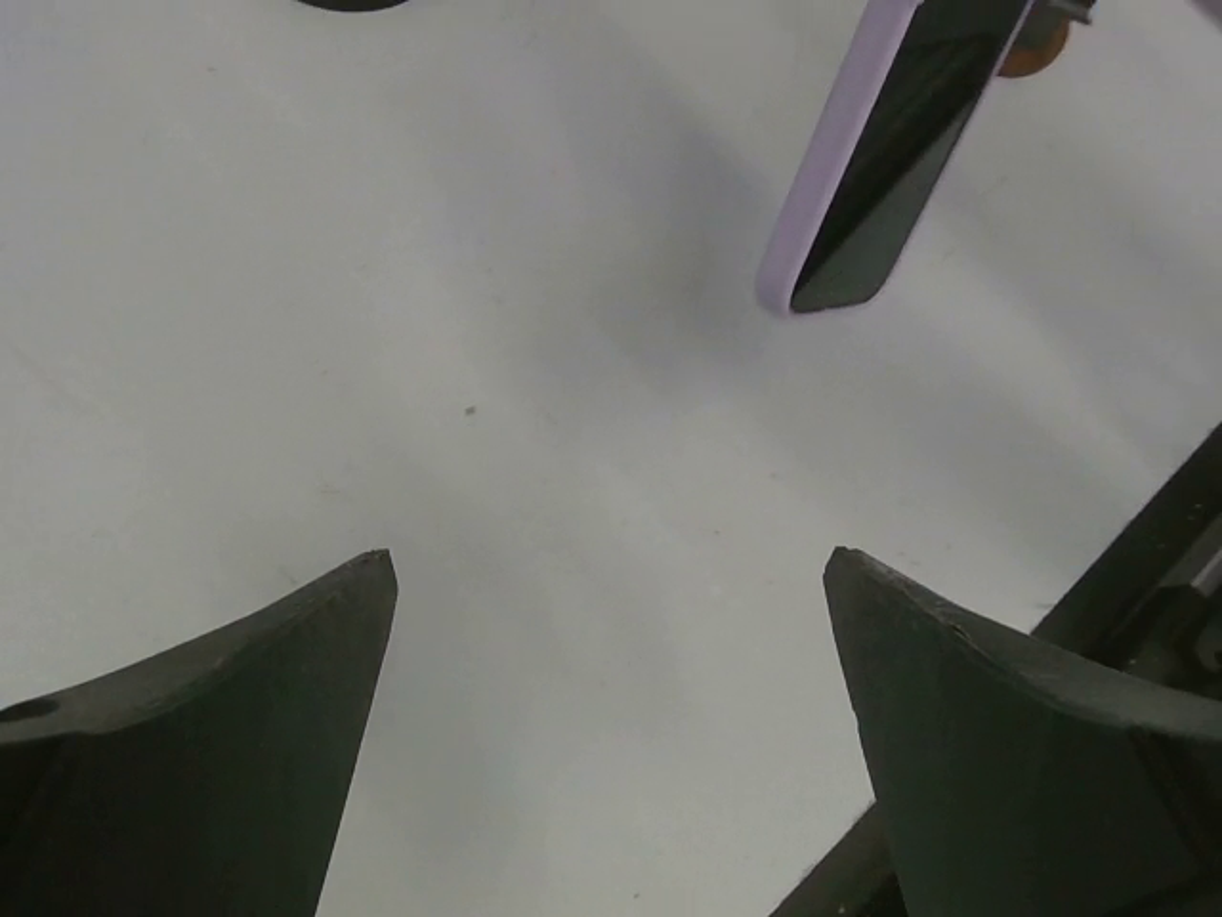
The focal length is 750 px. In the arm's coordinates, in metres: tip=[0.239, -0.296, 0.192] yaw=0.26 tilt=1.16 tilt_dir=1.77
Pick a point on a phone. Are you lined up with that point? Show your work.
Phone: at (919, 67)
Where the gripper would land if it went straight down: (549, 617)
Gap right in the picture ≈ 0.076 m
Gap up in the picture ≈ 0.119 m
Picture right, in the arm's axes = (cos(yaw), sin(yaw)) = (cos(0.26), sin(0.26)) = (0.966, 0.257)
Picture up, in the arm's axes = (-sin(yaw), cos(yaw)) = (-0.257, 0.966)
Move = gap right · picture right + gap up · picture up = 0.076 · (0.966, 0.257) + 0.119 · (-0.257, 0.966) = (0.043, 0.134) m
New position = tip + move = (0.239, -0.296) + (0.043, 0.134) = (0.282, -0.162) m
Length of the move = √(0.043² + 0.134²) = 0.141 m
Lined up (within 0.02 m)? 0.141 ≥ 0.02, so no
